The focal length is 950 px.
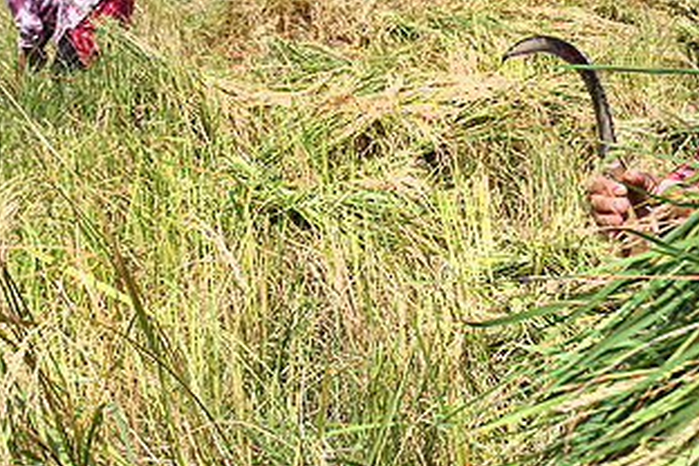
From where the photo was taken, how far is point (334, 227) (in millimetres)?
2415

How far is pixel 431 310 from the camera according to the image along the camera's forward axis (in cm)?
201

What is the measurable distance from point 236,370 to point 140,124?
4.95 ft

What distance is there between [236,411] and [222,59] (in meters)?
2.19

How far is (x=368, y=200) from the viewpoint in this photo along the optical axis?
2653mm

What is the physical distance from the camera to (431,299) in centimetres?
210

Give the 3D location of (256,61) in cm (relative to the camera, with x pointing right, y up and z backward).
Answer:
(-35, 66, -376)

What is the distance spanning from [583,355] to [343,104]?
7.17ft

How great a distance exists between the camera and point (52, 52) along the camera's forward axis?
345 cm

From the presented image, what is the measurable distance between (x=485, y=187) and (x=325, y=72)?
3.33 ft

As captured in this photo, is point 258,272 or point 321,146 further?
point 321,146

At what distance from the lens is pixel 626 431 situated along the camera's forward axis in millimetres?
1000

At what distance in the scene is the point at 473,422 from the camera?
169 centimetres

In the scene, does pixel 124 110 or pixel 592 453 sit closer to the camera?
pixel 592 453

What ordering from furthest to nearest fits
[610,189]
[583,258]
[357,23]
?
[357,23] > [583,258] > [610,189]

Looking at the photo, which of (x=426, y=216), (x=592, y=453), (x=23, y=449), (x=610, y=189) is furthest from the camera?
(x=426, y=216)

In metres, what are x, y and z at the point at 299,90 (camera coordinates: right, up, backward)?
(-0.17, 0.49, -3.37)

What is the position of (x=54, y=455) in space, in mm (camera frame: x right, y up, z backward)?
(-437, -337, -1516)

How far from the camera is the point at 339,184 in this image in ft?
9.10

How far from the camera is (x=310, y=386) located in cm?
200

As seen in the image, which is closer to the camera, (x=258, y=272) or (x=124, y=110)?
(x=258, y=272)

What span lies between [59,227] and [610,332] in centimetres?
147

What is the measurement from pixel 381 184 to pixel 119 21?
1.68 m
